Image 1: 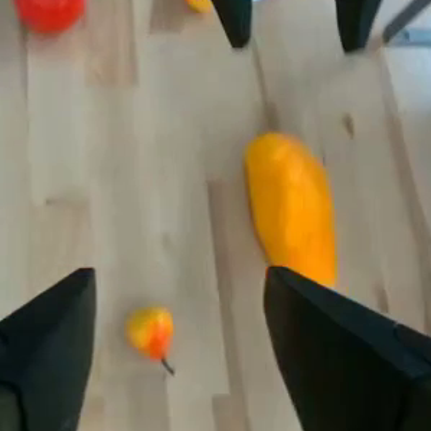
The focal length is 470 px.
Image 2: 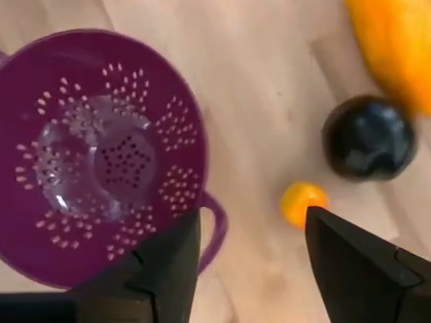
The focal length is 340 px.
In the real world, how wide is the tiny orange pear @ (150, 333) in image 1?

1.1 in

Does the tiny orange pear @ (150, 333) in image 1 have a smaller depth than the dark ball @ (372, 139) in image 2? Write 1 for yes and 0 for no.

0

